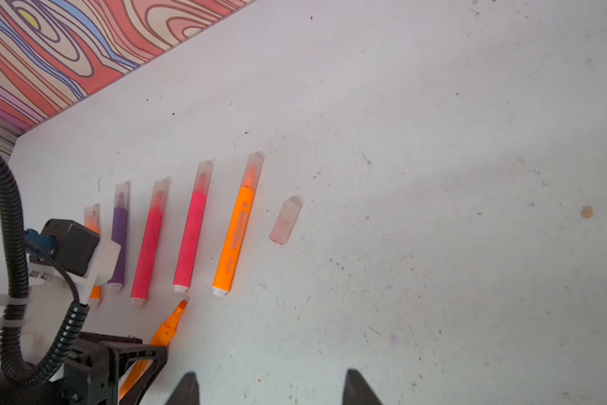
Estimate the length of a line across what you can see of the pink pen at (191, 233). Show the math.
Physical span ≈ 13.4 cm
Endpoints: (180, 291), (205, 162)
Apparent span = √((205 - 180)² + (291 - 162)²) = 131 px
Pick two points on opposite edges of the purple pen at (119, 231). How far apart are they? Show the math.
Physical span ≈ 13.5 cm
Endpoints: (115, 291), (124, 183)
Apparent span = √((124 - 115)² + (291 - 183)²) = 108 px
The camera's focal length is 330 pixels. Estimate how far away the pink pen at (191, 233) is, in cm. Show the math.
Depth = focal length · physical span / apparent span = 330 · 13.4 / 131 = 33.8 cm
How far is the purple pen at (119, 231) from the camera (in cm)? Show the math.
Depth = focal length · physical span / apparent span = 330 · 13.5 / 108 = 41.2 cm
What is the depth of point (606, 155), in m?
0.211
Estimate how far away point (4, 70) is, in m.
0.611
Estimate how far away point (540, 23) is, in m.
0.266
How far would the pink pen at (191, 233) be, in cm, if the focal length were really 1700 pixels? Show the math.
Depth = focal length · physical span / apparent span = 1700 · 13.4 / 131 = 173.9 cm
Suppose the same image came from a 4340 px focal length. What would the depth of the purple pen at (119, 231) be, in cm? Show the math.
Depth = focal length · physical span / apparent span = 4340 · 13.5 / 108 = 542.5 cm
